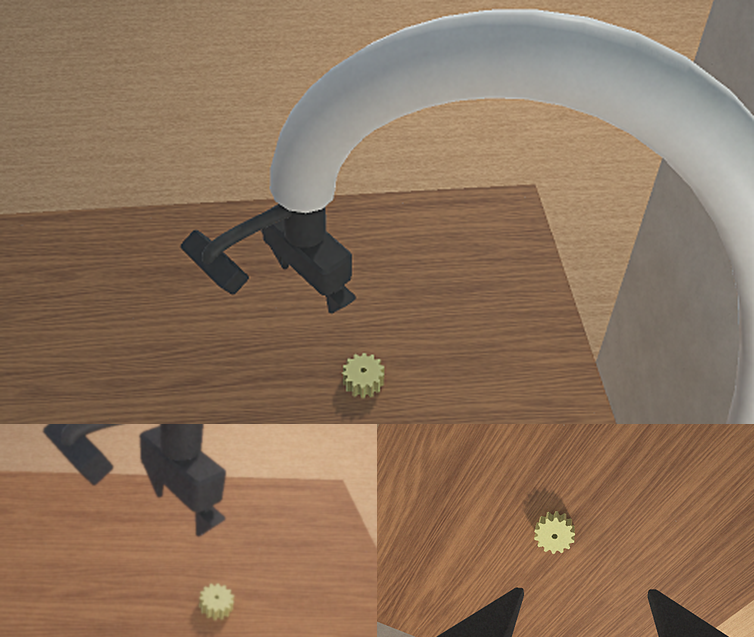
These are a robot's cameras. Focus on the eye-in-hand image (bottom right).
Taking the spot at 407,477 as the closer one, how much farther is the spot at 412,596? Round it. Say it as you would aloud. Answer: eight centimetres
Taking the spot at 478,462 as the closer one, how much farther is the spot at 414,611? Round it. Say it as you would aloud. Answer: ten centimetres
Distance of the gear seen at 554,527 from the lens? Round it. Say it as you would aloud. Answer: thirty-two centimetres
Range to the spot at 517,530? Round it. Say it as you would aloud. Answer: thirty-five centimetres
Determine the distance from the spot at 414,611 to the gear seen at 554,527. Round it. Say it as you would aloud. Answer: twenty-seven centimetres
